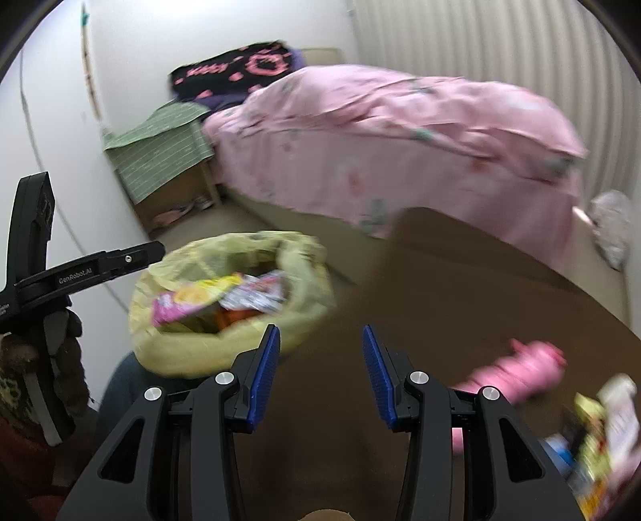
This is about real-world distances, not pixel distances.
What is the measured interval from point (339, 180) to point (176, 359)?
57.5cm

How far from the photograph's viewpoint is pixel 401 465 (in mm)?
123

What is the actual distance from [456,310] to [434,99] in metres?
0.392

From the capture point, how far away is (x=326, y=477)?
12.3 cm

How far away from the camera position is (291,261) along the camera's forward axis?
29.0 centimetres

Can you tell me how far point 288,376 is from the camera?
0.591 feet

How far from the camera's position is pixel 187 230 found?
1497 millimetres

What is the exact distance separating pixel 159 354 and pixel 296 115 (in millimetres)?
654

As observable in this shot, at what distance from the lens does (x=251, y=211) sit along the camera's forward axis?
1.420 metres

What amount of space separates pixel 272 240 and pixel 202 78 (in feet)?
5.804

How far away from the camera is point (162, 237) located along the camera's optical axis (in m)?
1.509

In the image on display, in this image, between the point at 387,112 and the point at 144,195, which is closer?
the point at 387,112

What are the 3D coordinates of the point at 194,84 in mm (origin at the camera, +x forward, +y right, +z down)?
(1218, -899, -1306)

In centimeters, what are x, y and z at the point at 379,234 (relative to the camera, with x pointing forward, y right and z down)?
(60.9, 14.6, -8.7)

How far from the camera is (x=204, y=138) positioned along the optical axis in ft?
4.044

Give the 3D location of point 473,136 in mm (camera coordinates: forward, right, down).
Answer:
(301, 246, -214)

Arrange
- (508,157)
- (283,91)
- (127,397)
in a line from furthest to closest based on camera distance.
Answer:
(283,91) → (508,157) → (127,397)

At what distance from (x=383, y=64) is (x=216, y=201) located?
2086mm

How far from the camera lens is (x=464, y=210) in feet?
1.259

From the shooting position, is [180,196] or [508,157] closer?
[508,157]

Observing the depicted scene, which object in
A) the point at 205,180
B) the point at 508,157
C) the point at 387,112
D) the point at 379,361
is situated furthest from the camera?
the point at 205,180

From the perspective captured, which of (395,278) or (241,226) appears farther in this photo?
(241,226)

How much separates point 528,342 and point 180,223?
1938 mm
